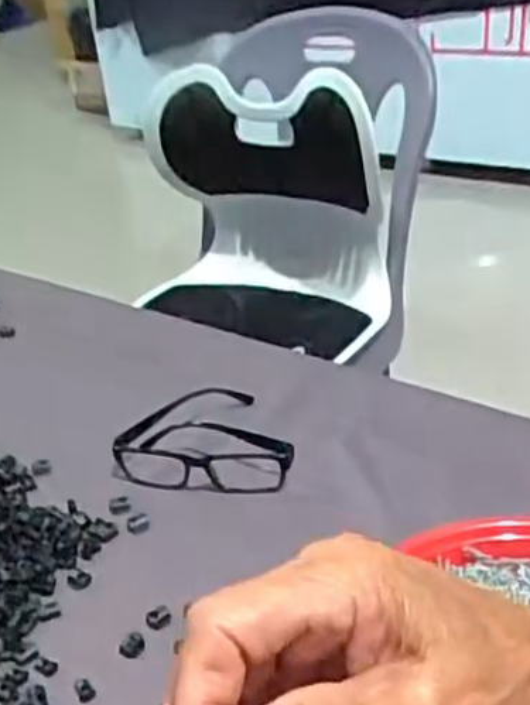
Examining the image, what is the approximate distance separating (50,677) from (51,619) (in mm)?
47

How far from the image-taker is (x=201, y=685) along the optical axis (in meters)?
0.216

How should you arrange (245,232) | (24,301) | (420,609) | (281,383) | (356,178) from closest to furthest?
(420,609)
(281,383)
(24,301)
(356,178)
(245,232)

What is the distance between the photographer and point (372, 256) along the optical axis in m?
1.248

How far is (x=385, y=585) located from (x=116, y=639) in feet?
1.167

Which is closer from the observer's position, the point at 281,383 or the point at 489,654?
the point at 489,654

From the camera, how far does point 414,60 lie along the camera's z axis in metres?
1.214

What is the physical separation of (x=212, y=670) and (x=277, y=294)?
111.2 centimetres

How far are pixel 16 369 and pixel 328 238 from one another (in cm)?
54.9

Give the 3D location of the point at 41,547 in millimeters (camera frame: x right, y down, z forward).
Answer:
(-154, 134, 610)

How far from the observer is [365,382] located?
0.753 metres

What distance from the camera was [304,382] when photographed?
76.9 centimetres

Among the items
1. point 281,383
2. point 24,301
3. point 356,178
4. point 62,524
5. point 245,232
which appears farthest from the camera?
point 245,232

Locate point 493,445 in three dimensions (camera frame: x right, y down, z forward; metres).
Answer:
(0.170, 0.070, 0.689)

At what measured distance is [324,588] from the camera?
22.5 centimetres

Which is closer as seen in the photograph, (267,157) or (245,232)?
(267,157)

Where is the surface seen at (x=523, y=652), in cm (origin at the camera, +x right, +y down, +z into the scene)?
(6.7, 7.7, 23.5)

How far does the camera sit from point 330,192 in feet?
3.972

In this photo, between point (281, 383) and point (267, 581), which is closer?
point (267, 581)

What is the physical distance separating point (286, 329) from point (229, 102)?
32.2 cm

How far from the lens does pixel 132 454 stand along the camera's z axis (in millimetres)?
667

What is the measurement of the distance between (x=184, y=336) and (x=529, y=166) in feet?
5.265

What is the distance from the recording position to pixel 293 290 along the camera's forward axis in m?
1.315
